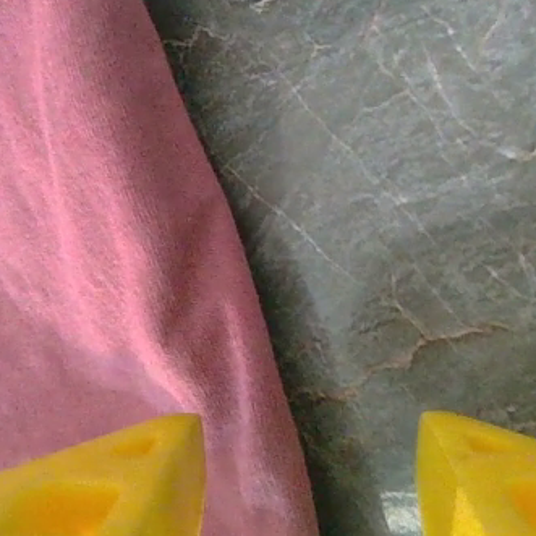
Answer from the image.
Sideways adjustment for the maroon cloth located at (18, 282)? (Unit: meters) 0.061 meters left
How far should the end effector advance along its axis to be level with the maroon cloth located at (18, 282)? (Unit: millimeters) 43 millimeters
